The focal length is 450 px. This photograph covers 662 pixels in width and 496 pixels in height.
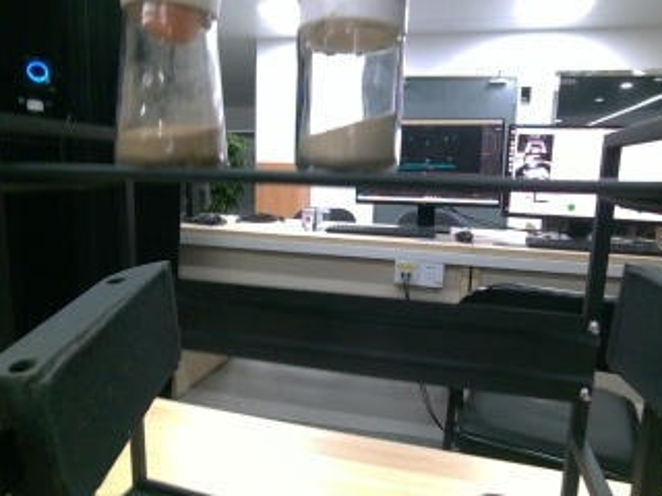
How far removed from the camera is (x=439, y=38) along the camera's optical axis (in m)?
3.538

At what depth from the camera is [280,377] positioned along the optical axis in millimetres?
2089

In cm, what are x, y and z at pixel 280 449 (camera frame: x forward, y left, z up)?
(51.4, 5.7, -23.0)

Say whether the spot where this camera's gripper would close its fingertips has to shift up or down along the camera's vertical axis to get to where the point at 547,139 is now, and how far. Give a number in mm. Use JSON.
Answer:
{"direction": "up", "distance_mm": 420}

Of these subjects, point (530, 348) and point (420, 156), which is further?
point (420, 156)

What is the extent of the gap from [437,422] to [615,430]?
797 mm

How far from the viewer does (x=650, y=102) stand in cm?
321.7

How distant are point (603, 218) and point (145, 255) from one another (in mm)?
1463

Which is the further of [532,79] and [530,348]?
[532,79]

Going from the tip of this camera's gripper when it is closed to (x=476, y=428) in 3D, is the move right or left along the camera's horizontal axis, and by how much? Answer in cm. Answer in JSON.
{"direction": "right", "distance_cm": 32.7}

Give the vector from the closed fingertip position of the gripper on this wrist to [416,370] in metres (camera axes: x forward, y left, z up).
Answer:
(0.205, -0.047, -0.081)

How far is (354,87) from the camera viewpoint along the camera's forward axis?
8.97 inches

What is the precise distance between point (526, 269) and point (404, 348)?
127.6cm

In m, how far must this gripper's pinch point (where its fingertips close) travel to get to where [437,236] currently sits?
1.646

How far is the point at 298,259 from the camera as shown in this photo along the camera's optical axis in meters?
1.710

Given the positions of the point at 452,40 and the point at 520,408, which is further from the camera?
the point at 452,40

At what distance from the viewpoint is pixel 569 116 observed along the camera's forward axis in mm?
3339

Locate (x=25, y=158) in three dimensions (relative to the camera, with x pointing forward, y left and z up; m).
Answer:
(1.404, 0.927, 0.274)

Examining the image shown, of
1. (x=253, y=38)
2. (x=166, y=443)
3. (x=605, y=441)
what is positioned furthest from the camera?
(x=253, y=38)

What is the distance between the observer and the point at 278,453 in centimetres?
50.6

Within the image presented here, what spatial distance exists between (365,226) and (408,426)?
821 millimetres

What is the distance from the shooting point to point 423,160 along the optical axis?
73.77 inches

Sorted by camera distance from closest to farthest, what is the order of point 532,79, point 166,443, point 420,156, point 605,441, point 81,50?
point 166,443, point 605,441, point 81,50, point 420,156, point 532,79

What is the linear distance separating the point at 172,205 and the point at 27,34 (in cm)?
66.2

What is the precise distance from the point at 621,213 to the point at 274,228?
1.352 m

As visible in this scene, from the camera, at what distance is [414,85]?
347.4 cm

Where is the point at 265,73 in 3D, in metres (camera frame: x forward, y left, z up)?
(4.135, 0.590, 1.598)
